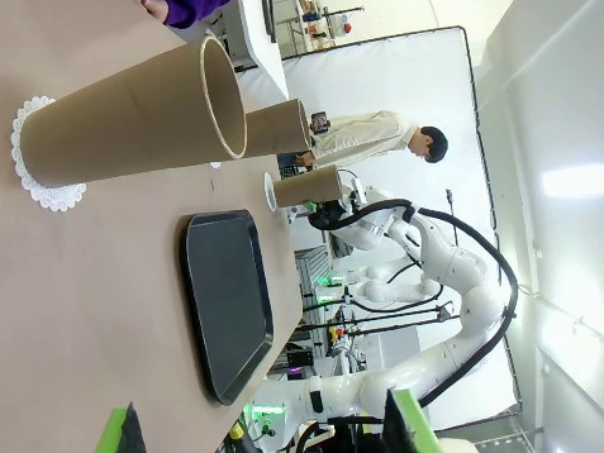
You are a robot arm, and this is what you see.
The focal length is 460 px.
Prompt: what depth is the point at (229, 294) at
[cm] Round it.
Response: 70 cm

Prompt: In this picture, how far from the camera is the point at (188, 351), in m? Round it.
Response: 0.53 m

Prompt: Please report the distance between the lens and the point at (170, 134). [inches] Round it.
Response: 11 in

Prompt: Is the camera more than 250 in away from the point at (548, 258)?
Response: no

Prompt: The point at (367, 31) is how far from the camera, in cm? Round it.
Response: 483 cm

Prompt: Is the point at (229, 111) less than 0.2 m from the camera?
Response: no

